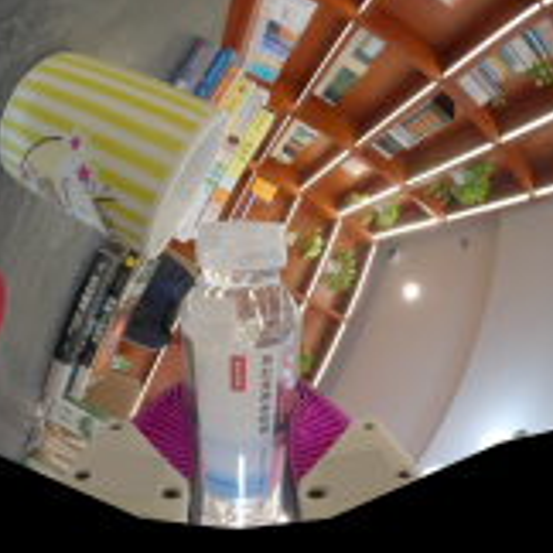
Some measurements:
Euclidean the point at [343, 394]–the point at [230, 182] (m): 2.4
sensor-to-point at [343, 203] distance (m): 2.7
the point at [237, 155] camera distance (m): 0.4
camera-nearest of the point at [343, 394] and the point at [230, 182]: point at [230, 182]
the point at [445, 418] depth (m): 1.4
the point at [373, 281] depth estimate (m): 2.7
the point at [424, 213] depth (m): 2.2
